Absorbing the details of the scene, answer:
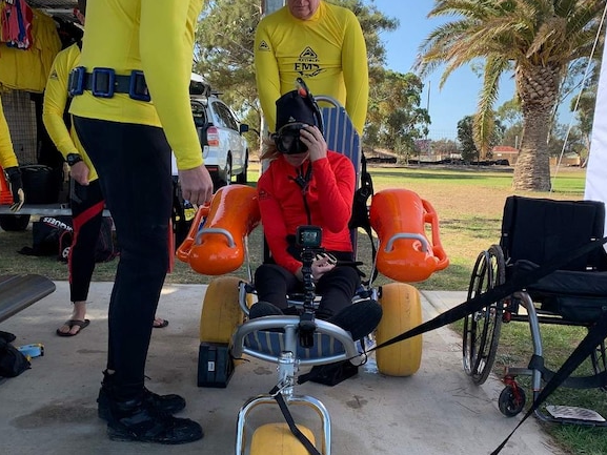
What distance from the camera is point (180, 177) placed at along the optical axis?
7.40 feet

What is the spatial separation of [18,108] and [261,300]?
6304 mm

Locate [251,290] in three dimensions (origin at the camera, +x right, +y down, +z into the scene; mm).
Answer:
(-273, 334, 3170)

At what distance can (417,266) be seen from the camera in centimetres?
302

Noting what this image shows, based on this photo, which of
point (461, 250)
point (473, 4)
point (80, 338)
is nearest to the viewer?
point (80, 338)

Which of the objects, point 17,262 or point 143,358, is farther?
point 17,262

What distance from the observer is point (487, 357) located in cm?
331

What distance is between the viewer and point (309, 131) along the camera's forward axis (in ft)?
9.06

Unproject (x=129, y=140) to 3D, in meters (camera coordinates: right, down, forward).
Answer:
(-0.69, -0.35, 2.38)

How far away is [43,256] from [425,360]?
485 cm

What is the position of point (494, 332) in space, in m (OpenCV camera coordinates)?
(0.99, 0.55, 3.16)

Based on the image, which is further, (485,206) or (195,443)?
(485,206)

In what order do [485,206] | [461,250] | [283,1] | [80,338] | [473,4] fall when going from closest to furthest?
[80,338] < [283,1] < [461,250] < [485,206] < [473,4]

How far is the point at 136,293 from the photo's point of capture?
98.6 inches

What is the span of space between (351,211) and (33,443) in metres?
1.94

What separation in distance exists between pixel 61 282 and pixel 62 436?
3067 millimetres

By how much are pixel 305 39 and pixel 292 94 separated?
1.22 meters

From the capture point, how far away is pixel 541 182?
20279 millimetres

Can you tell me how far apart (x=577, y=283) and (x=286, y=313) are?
1633 millimetres

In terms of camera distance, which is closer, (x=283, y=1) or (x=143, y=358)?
(x=143, y=358)

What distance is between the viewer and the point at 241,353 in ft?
8.06

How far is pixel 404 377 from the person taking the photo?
11.7 feet

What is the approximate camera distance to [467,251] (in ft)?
26.3
